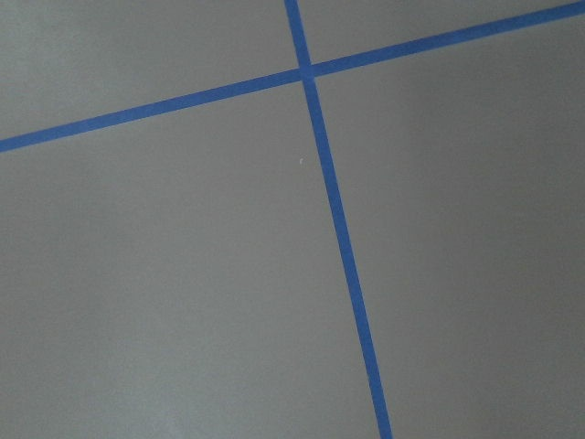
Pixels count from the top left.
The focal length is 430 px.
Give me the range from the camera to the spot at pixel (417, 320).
34.8 centimetres.
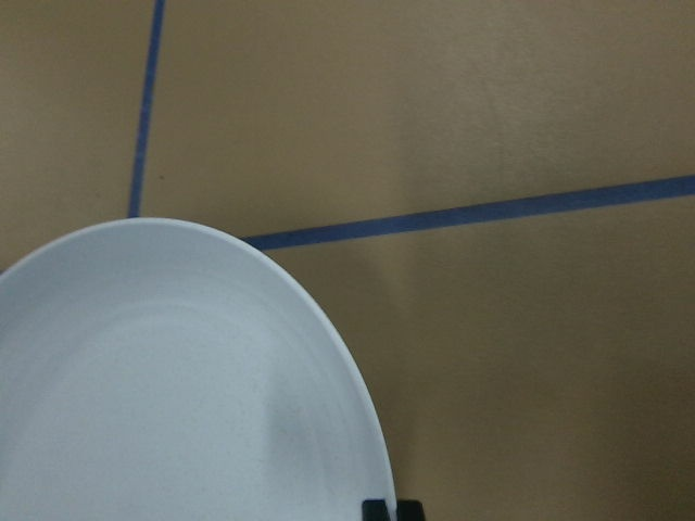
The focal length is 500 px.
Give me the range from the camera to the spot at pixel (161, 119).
36.4 centimetres.
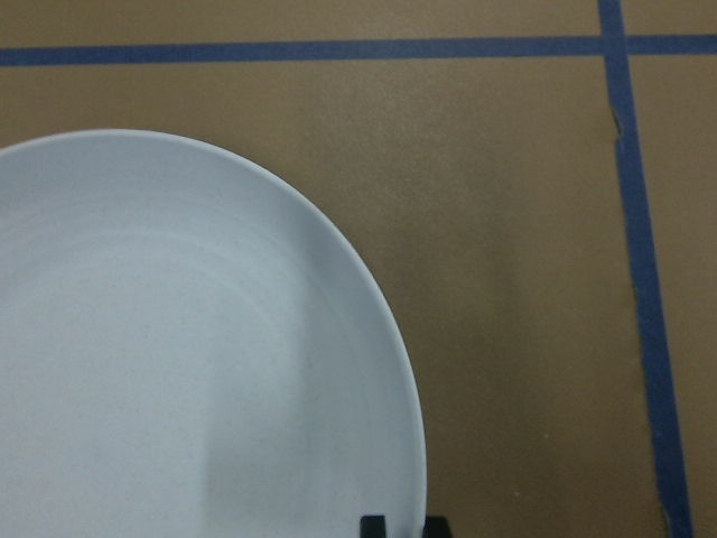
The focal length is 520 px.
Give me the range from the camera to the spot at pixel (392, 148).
21.5 centimetres.
